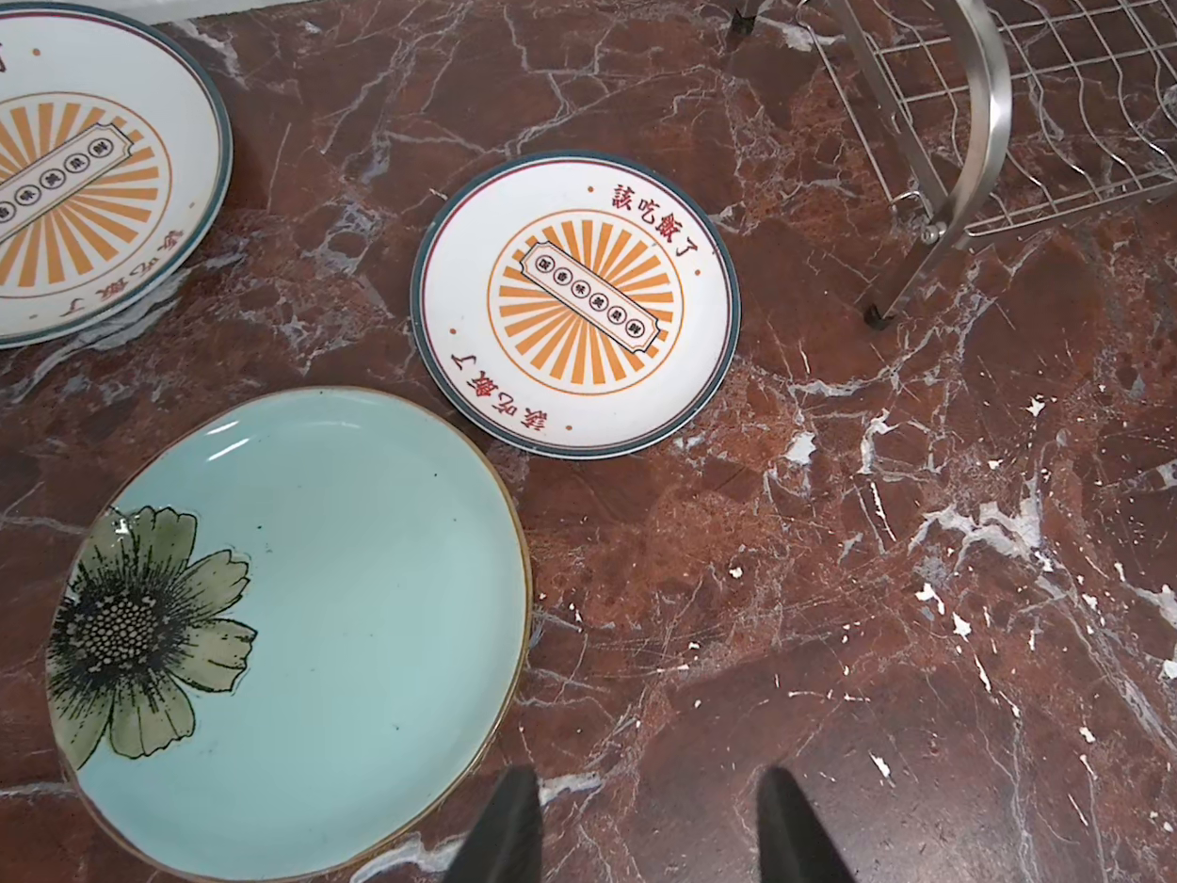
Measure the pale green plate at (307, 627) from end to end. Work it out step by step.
Actual size ≈ 19.4 cm
Edge pixels: (161, 453), (417, 819)
Size in pixels = √((417 − 161)² + (819 − 453)²) = 447 px
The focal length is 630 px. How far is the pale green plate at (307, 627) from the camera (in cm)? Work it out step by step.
Depth = focal length × actual size / size in pixels = 630 × 19.4 / 447 = 27.3 cm
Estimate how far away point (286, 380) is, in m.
0.334
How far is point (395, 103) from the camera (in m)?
0.396
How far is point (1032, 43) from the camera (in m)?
0.494
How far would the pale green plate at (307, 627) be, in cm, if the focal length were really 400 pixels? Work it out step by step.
Depth = focal length × actual size / size in pixels = 400 × 19.4 / 447 = 17.4 cm
